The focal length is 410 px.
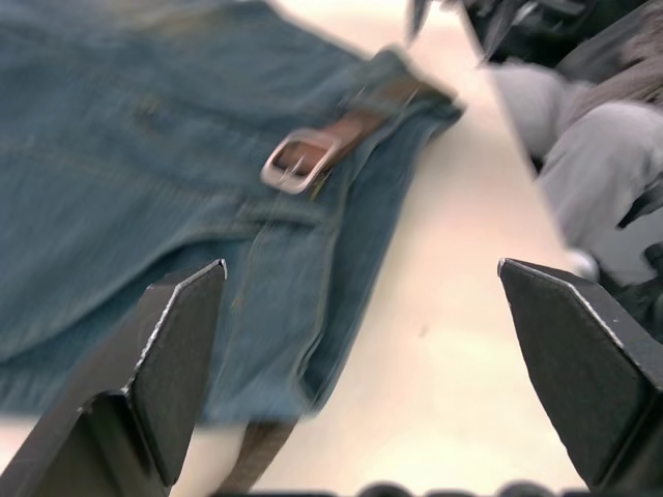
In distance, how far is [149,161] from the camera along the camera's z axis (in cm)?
23.3

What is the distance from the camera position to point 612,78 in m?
0.934

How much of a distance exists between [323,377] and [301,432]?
24 millimetres

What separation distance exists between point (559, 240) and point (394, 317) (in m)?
0.142

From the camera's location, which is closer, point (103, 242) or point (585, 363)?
point (585, 363)

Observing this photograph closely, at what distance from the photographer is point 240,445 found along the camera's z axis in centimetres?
15.4

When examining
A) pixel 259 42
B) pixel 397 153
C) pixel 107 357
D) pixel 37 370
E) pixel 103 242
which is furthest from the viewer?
pixel 259 42

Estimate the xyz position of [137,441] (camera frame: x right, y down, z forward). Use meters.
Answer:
(-0.030, 0.030, 0.062)

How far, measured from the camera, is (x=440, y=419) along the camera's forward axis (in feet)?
0.578

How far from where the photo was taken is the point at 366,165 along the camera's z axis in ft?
0.879

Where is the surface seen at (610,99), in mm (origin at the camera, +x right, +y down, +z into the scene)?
(631, -334, 910)

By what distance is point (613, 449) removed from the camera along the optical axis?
6.4 cm

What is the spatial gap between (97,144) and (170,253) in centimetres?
9.9

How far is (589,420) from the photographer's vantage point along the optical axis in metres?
0.069

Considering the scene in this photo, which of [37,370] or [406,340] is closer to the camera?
[37,370]

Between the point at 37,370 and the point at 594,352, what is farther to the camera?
the point at 37,370

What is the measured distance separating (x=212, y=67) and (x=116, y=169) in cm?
13.5

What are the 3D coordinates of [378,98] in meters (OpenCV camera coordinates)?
(0.035, -0.110, 0.300)

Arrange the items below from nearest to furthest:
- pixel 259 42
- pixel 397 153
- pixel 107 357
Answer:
pixel 107 357 < pixel 397 153 < pixel 259 42

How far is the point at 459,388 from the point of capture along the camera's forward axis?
0.187 meters

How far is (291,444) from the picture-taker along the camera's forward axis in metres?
0.157

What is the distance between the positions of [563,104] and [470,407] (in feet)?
3.352

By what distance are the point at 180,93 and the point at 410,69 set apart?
7.36 inches
